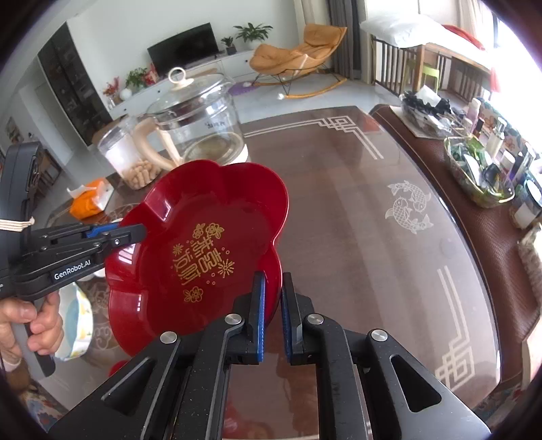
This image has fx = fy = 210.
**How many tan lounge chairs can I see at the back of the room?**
There is one tan lounge chair at the back.

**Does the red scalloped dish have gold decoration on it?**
Yes, gold characters and designs.

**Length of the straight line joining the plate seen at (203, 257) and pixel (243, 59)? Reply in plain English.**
The distance is about 106.5 in.

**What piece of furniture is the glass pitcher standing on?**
Table

